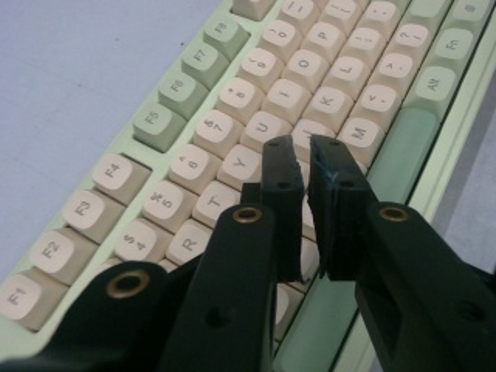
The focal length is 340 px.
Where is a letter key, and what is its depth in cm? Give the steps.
Location: (265, 101)
Edge pixels: (270, 91), (303, 108)
Size in the image = sqrt((303 - 270)^2 + (108 - 91)^2) = 37 px
Physical size: about 1.7 cm
Depth = focal length * physical size / size in the image = 340 * 1.7 / 37 = 15.6 cm
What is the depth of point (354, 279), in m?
0.091
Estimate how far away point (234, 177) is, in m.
0.137
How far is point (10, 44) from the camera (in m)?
0.250
